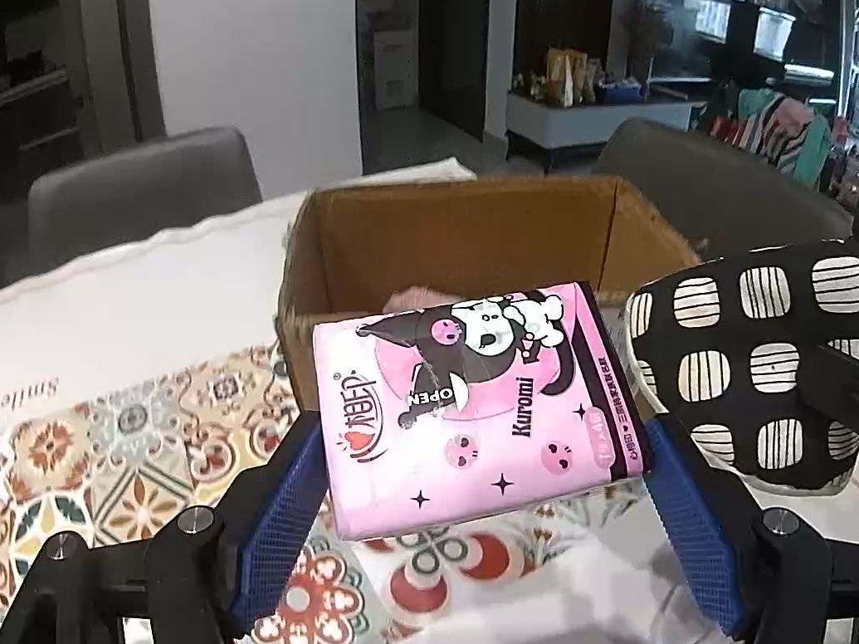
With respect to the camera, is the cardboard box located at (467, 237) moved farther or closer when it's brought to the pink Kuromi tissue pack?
closer
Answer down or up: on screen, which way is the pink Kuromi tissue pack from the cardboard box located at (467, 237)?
down
